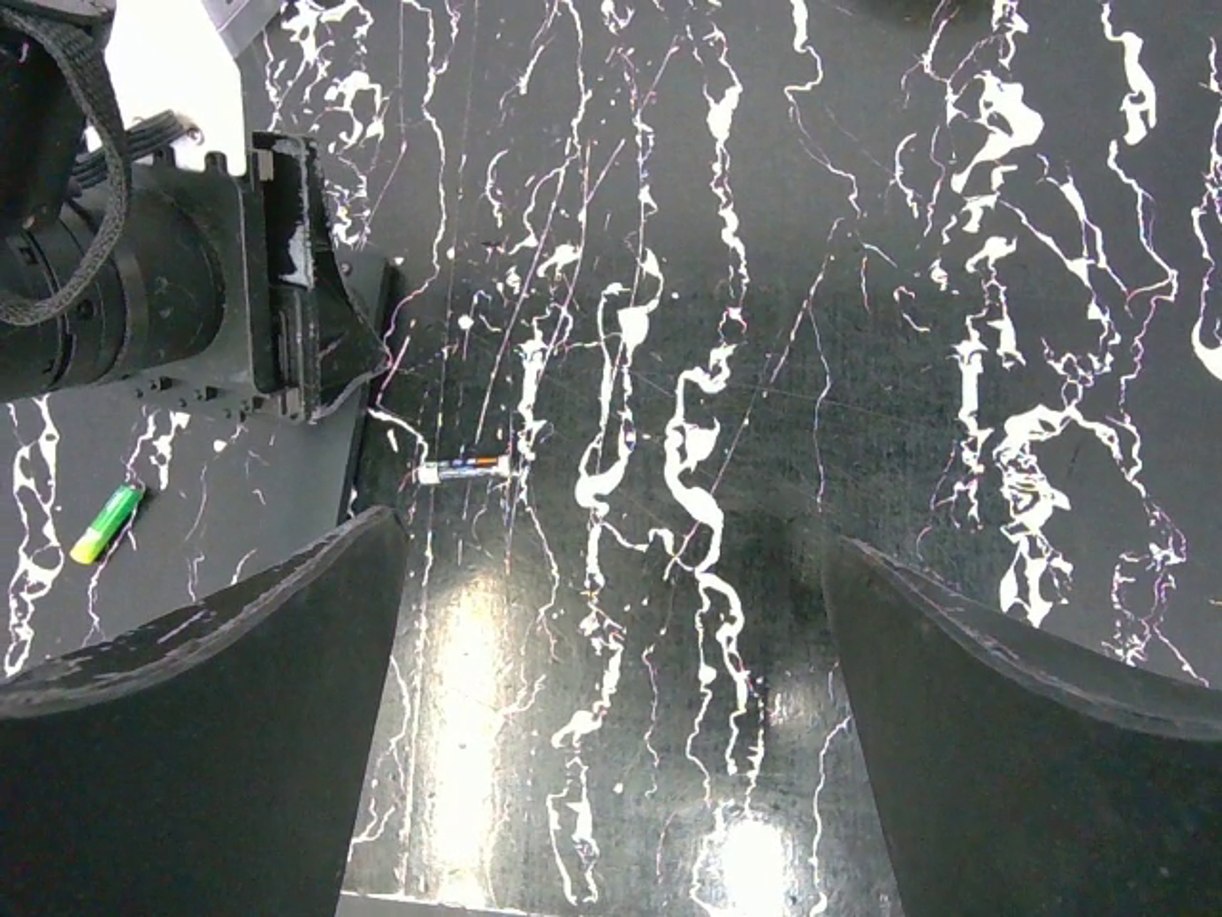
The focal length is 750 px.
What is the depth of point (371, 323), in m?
0.358
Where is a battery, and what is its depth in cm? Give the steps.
Location: (121, 507)
Endpoints: (79, 563), (138, 483)
Size in the image = √((138 − 79)² + (563 − 483)²) = 99 px
Actual size ≈ 4.7 cm
Distance from the camera = focal length × actual size ÷ size in the image = 750 × 4.7 ÷ 99 = 35.6 cm
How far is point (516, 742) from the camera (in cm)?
31.9
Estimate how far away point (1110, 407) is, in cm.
30.2
